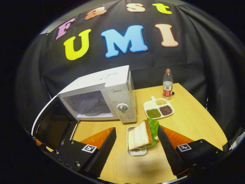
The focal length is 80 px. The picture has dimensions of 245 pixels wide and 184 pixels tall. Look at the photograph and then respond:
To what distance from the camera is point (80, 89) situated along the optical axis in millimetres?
317

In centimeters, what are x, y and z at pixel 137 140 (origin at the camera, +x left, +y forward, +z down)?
(-4.0, 21.6, 17.8)

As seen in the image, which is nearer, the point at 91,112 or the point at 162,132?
the point at 162,132

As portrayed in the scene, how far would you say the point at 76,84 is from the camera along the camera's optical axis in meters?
0.407

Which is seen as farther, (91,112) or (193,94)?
(193,94)

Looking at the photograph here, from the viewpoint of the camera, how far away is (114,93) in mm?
289

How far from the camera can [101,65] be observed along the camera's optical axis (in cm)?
61.3

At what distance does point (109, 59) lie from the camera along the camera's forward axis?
58.6cm

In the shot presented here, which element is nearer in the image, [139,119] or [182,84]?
[139,119]

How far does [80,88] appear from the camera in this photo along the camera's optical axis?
316mm

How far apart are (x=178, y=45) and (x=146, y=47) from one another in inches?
11.54

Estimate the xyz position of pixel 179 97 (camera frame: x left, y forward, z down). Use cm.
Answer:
(-37.0, 43.4, 4.0)

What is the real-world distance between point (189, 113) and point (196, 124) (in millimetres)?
89

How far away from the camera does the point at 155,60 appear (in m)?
0.556

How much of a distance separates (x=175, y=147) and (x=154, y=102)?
42.3 centimetres

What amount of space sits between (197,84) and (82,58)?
1.093 meters

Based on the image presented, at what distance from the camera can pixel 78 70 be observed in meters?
0.635
